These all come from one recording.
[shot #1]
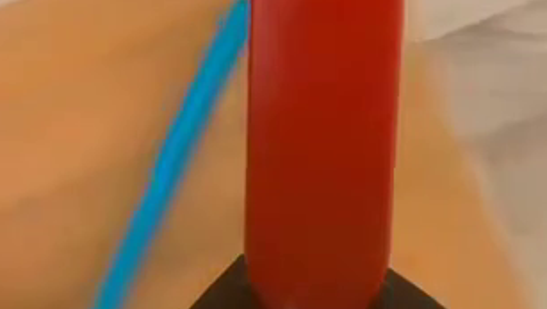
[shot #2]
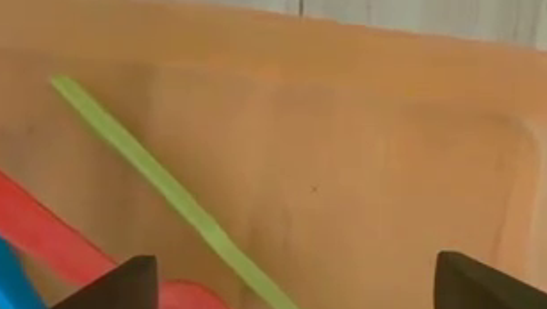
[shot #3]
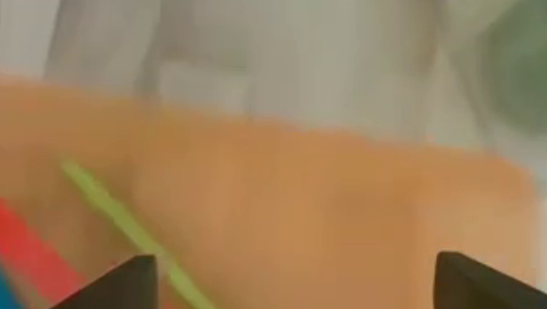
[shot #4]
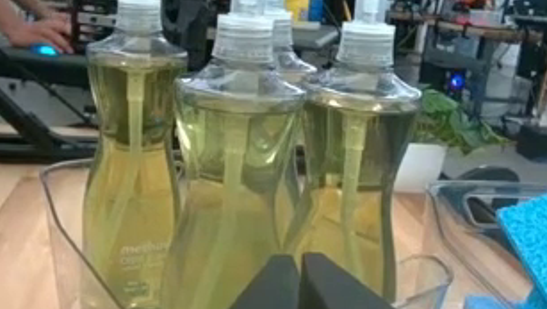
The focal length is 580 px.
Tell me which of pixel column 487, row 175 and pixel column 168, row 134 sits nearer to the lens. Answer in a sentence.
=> Pixel column 168, row 134 is closest.
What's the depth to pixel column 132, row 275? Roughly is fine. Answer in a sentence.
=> I'd say 0.39 metres.
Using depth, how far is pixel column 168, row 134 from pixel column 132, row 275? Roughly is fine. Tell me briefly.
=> roughly 0.10 metres
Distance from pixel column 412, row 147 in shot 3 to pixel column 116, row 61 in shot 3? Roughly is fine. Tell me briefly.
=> ~0.15 metres
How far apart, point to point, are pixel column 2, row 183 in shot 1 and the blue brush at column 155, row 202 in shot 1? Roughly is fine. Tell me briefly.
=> Around 0.06 metres.
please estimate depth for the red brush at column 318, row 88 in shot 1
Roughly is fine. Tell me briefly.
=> 0.08 metres.
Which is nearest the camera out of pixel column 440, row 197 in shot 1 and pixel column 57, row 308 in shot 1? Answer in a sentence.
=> The closer one is pixel column 57, row 308 in shot 1.
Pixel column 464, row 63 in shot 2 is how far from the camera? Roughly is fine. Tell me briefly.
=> Approximately 0.21 metres.
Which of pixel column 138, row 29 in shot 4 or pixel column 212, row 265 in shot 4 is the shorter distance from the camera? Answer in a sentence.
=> The closer one is pixel column 212, row 265 in shot 4.
